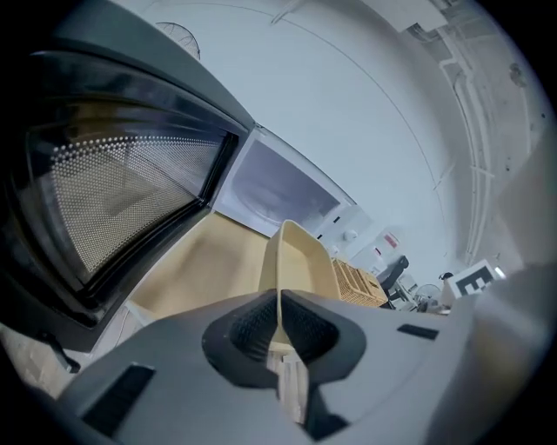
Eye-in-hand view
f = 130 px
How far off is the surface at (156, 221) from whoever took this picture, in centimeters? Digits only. 14.2
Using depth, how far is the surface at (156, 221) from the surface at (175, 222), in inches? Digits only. 1.9
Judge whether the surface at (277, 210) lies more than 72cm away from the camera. No
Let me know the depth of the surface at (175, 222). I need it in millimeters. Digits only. 191
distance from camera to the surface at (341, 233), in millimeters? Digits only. 386
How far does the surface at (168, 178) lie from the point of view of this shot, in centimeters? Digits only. 12.6
